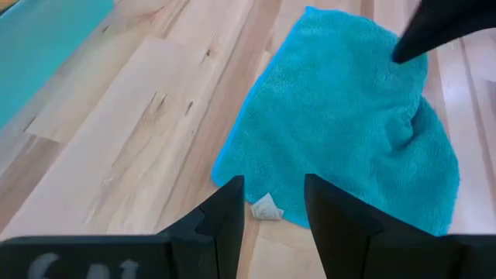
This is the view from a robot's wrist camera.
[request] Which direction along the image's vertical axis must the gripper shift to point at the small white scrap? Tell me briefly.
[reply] I'd say down.
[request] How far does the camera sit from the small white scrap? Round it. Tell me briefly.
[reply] 21 centimeters or so.
